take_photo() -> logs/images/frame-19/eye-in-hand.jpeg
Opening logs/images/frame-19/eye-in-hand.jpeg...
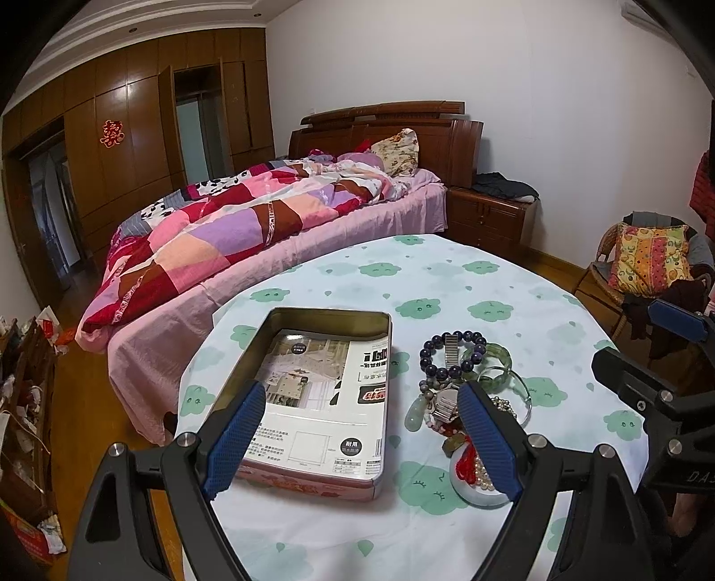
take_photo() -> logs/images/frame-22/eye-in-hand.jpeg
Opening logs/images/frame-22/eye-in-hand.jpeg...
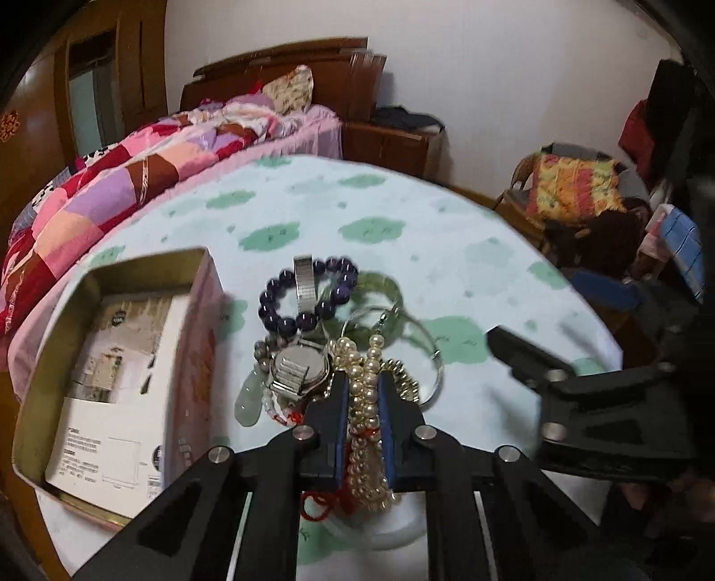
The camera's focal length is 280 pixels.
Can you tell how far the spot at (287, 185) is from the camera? 1.1 feet
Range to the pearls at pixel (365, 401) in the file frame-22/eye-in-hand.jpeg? 0.4 feet
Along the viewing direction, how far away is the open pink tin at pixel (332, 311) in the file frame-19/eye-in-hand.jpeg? 1.1 feet
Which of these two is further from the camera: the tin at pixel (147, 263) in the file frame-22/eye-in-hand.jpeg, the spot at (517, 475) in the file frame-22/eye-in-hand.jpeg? the tin at pixel (147, 263) in the file frame-22/eye-in-hand.jpeg
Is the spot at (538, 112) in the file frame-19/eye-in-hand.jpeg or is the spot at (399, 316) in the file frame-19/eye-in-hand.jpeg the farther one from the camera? the spot at (538, 112) in the file frame-19/eye-in-hand.jpeg
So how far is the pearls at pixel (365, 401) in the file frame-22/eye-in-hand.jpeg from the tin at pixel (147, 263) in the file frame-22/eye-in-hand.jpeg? 0.7 feet
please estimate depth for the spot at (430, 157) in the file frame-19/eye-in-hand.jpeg 5.3 feet
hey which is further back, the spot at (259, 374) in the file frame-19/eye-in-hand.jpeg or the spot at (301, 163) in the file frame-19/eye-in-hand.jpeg the spot at (301, 163) in the file frame-19/eye-in-hand.jpeg
